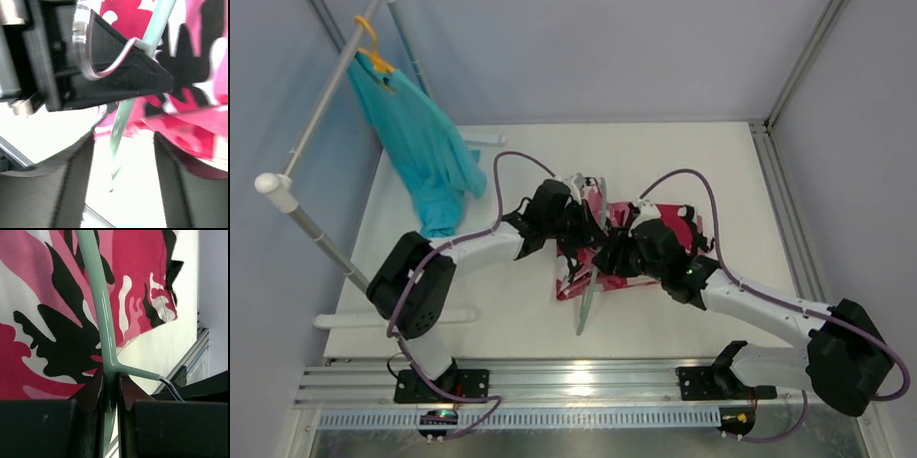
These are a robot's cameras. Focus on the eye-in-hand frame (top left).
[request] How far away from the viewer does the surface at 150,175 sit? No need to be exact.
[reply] 25 cm
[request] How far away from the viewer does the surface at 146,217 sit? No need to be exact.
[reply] 26 cm
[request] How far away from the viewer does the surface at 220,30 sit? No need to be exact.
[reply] 17 cm
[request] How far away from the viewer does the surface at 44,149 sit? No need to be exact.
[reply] 39 cm
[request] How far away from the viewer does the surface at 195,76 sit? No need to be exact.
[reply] 19 cm
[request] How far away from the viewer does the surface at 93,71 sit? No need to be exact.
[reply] 12 cm
